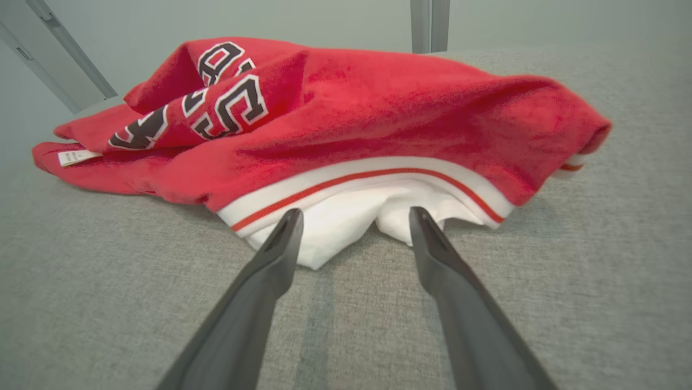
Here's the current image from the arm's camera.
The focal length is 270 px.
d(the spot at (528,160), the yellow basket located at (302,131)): not found
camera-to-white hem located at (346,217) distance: 124 millimetres
